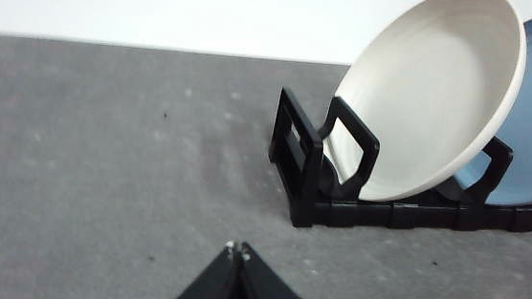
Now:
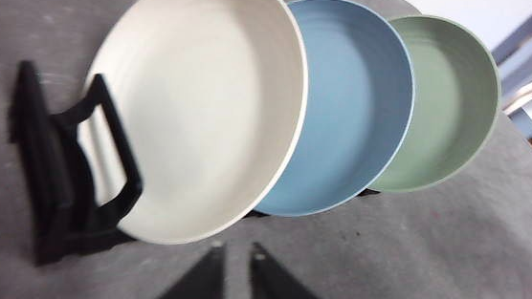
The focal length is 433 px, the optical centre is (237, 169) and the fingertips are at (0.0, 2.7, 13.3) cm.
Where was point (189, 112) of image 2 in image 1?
[416, 111]
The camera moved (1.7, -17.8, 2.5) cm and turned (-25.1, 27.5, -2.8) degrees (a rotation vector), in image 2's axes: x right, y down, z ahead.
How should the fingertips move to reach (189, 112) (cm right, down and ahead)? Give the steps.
Same point in image 1: (416, 111)
Lens distortion: small
Without the rotation = (416, 111) rotated by (25.1, -27.5, 2.8) degrees = (214, -93)
Shift in y = -93 - 112 = -205 px
Pixels from centre = -93 - 169 = -262 px
Depth = (focal length * move down - pixels from centre * move ahead) / shift = (433 * (-17.8) - (-262) * 2.5) / (-205) = (-7707.4 - (-655)) / (-205) = -7052.4 / (-205) = 34.4 cm
Right of the camera = (x - centre x) * depth / focal length = (189 - 237) * 34.4 / 433 = -3.8 cm
Down from the camera = (y - centre y) * depth / focal length = (112 - 169) * 34.4 / 433 = -4.5 cm
From the fingertips = (right, down, depth) - fingertips = (-3.8, -4.5, 34.4) - (0.0, 2.7, 13.3) = (-3.8, -7.2, 21.1) cm
Between the fingers? no
